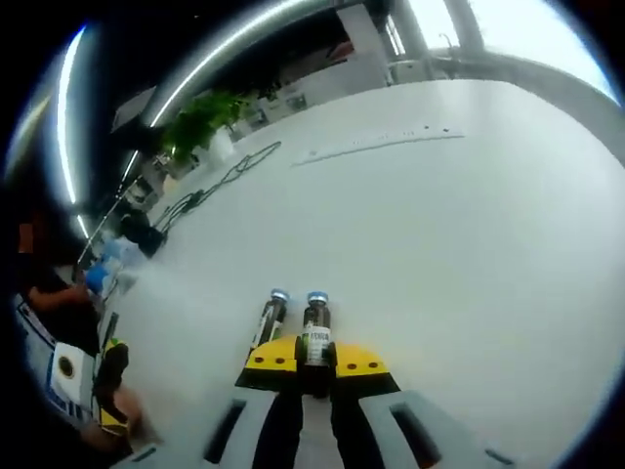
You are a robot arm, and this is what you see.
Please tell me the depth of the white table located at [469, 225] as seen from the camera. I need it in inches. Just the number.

5.3

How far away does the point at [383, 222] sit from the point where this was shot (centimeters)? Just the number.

17.5

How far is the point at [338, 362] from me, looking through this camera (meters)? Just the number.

0.081

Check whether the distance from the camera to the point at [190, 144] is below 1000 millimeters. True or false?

True.

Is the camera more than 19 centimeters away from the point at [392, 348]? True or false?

False.

